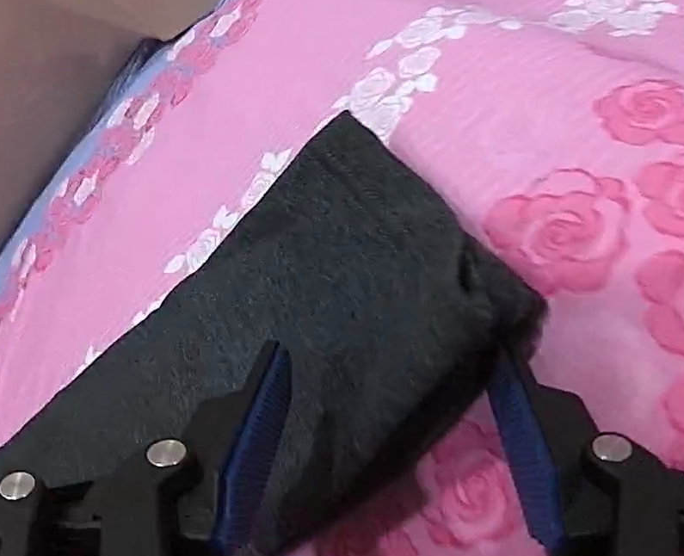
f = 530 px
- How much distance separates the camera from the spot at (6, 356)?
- 39.6 cm.
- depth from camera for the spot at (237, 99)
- 32.4 cm.
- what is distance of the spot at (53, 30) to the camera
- 44.0 cm.
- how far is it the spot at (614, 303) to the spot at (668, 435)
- 3.4 cm.
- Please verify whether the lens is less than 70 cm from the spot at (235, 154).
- Yep.
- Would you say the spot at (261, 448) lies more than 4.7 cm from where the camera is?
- Yep.
